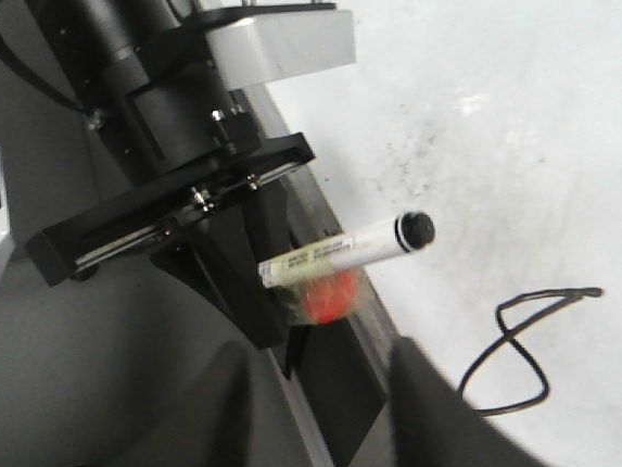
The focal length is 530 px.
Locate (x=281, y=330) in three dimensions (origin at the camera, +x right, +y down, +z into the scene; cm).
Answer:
(-1.3, 4.5, 24.5)

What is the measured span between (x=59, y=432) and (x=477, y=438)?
1.217 meters

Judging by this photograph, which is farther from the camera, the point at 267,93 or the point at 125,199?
the point at 267,93

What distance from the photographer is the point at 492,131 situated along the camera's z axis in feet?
1.009

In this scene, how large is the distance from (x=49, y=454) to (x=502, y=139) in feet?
3.621

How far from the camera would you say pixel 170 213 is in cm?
23.2

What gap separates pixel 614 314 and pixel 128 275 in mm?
1266

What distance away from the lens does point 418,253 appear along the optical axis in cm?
32.2

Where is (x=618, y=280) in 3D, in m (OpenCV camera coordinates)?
(0.144, 0.022, 0.248)

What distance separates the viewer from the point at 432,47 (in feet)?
1.145

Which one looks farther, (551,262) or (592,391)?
(551,262)

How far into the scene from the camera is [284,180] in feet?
1.340

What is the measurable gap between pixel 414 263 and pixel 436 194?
4.4 centimetres

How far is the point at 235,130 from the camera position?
23.0 cm

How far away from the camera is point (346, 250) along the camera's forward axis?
20.2cm

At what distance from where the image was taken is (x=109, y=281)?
134.0 centimetres

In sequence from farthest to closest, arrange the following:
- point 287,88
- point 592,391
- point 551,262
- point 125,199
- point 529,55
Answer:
point 287,88 > point 529,55 > point 551,262 > point 592,391 > point 125,199

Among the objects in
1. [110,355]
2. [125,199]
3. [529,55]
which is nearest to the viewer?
[125,199]

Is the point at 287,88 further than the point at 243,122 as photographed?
Yes

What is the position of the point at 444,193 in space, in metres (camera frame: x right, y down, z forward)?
(0.081, -0.024, 0.320)

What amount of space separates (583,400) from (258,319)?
6.13 inches

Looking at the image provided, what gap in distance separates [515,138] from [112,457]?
27.8 cm

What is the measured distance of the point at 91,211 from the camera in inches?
8.15
